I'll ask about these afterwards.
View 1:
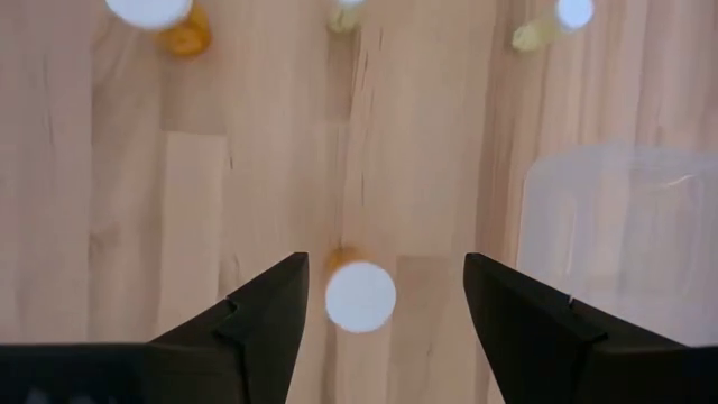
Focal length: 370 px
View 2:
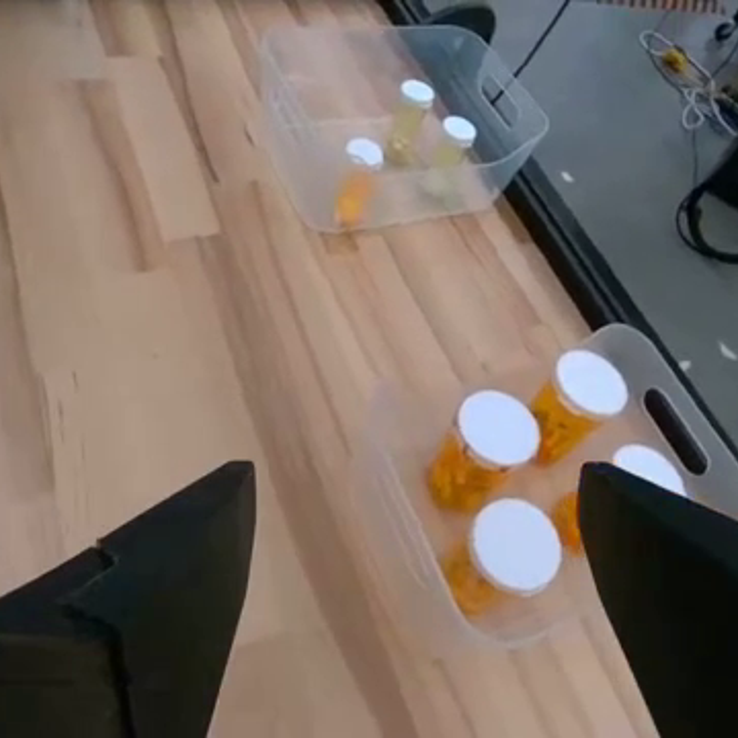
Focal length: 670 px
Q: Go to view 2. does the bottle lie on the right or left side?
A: Right
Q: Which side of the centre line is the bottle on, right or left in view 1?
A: Left
